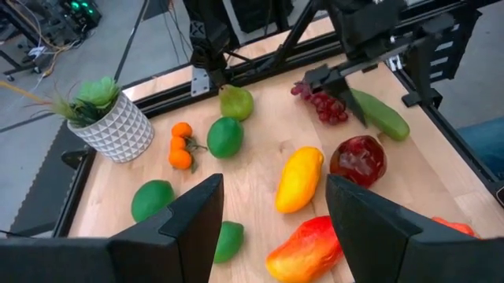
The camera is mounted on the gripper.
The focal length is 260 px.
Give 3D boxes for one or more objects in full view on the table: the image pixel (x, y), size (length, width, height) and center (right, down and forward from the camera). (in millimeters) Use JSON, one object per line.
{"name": "yellow mango", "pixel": [302, 173], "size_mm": [106, 50, 50], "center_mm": [78, 66, 398]}

